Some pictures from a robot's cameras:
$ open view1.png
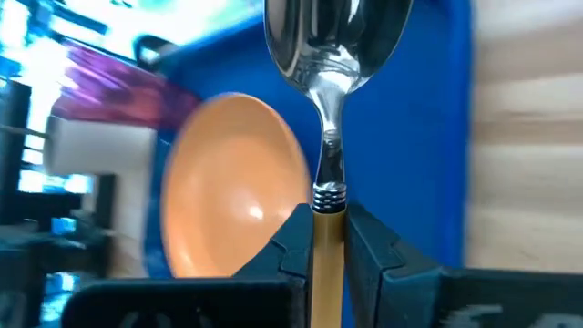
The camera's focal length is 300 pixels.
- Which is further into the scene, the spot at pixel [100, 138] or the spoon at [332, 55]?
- The spot at pixel [100, 138]
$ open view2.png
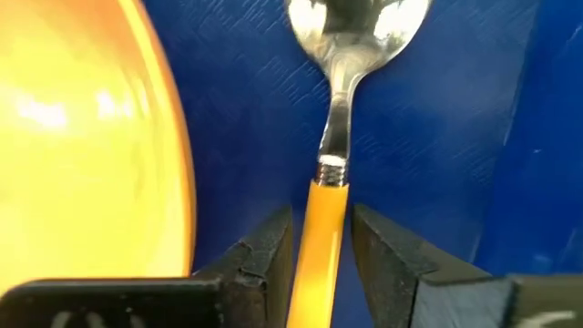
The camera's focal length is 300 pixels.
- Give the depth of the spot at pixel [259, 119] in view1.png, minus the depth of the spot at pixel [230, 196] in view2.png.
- 20 centimetres
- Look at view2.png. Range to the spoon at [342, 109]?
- 10 centimetres
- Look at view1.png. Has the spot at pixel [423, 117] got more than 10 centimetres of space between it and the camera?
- Yes
